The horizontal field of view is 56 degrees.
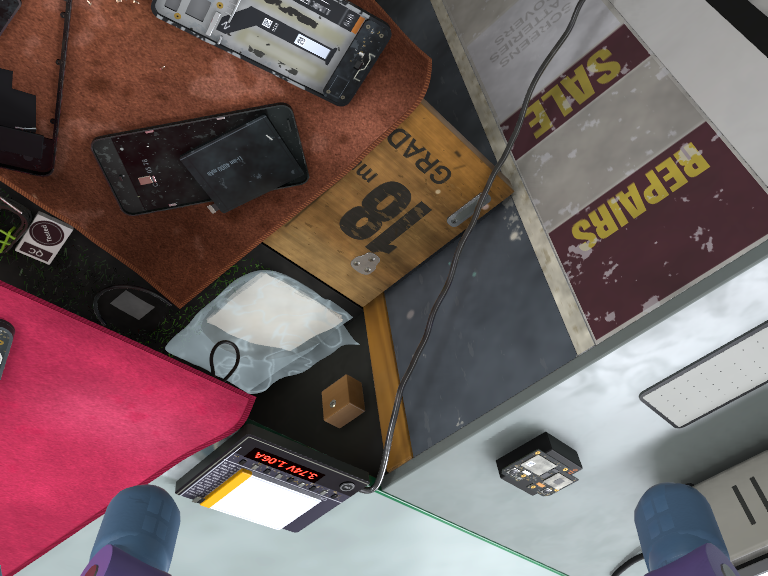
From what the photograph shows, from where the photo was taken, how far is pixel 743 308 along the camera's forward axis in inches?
19.20

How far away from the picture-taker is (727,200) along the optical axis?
1.628ft

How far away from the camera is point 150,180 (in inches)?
23.18

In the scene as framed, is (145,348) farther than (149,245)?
No

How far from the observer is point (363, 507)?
608mm

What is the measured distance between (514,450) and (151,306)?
0.36 meters

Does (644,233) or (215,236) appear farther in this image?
(215,236)

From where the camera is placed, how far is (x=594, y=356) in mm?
510

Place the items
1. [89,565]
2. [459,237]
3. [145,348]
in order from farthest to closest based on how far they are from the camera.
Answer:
[459,237] > [145,348] > [89,565]

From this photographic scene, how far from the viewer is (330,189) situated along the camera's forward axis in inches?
24.53

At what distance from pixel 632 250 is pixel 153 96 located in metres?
0.37

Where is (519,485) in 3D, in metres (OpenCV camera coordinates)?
(0.109, 0.158, 0.580)

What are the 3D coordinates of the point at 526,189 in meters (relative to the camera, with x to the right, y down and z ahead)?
(0.128, -0.088, 0.648)

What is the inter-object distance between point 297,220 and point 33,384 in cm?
26.7

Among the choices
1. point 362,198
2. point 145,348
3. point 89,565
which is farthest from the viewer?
point 362,198

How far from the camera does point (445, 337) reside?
2.063ft

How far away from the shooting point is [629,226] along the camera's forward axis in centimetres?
54.5

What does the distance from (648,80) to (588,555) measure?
459mm

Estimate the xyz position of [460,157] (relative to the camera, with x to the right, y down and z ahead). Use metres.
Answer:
(0.065, -0.111, 0.617)

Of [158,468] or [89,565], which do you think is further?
[158,468]

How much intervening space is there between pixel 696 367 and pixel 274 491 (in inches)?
12.81

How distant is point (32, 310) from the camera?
1.367ft

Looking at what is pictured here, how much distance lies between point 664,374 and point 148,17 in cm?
44.6
